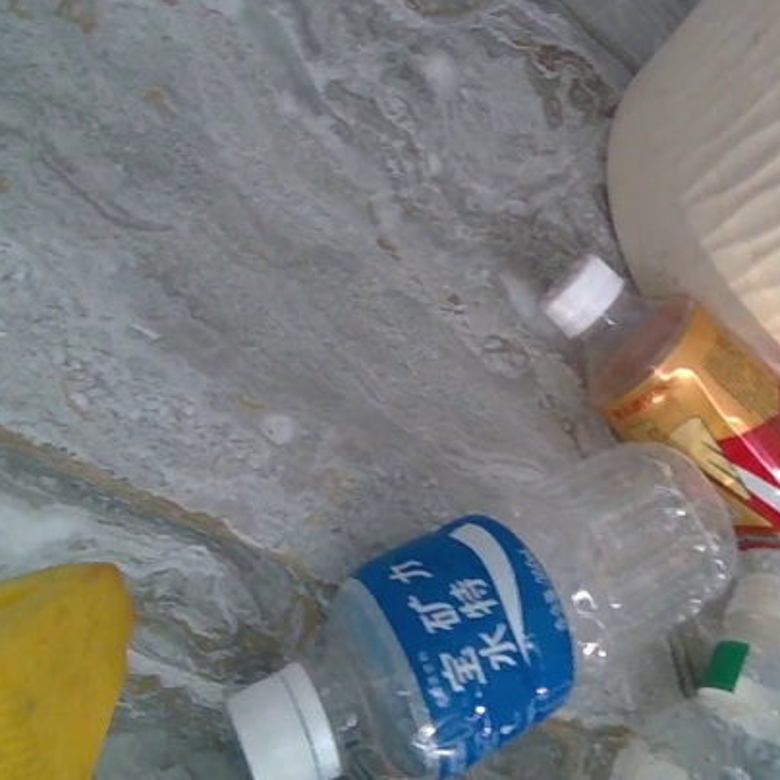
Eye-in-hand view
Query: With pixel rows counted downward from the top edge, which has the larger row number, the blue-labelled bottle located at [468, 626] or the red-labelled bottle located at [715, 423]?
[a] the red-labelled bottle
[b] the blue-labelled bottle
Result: b
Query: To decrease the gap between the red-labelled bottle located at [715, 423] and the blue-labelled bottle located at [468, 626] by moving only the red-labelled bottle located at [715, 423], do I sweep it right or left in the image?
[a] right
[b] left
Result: b
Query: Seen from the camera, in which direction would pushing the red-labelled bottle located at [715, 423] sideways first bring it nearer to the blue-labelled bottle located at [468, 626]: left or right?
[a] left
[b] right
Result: a
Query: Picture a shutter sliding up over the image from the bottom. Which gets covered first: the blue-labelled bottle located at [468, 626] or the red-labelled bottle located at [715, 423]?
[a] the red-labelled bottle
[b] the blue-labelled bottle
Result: b
